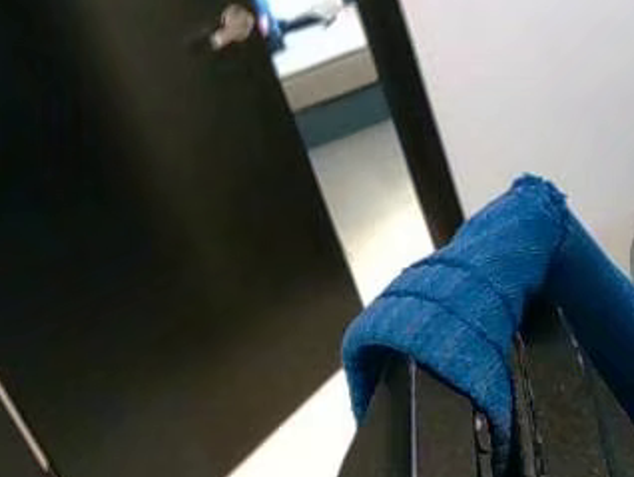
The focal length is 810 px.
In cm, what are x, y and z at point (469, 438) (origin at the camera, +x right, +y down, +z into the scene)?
(1.4, 1.8, 7.4)

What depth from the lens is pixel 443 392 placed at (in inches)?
3.03

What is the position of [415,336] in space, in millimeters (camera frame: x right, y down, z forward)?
(10, 10, 80)

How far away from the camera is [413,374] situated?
0.079 meters

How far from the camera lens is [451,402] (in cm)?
7.6

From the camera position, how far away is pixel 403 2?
1055 mm

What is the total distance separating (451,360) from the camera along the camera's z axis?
78mm

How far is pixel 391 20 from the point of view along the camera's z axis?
1.072m

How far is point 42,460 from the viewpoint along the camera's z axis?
4.327 ft

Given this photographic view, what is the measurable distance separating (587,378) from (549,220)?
2.5 cm

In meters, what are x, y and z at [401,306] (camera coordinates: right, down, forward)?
(0.009, 0.007, 0.085)

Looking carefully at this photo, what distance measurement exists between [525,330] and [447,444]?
1.8 cm

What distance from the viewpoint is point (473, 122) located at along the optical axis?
1.116 metres

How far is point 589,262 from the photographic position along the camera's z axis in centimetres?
10.1
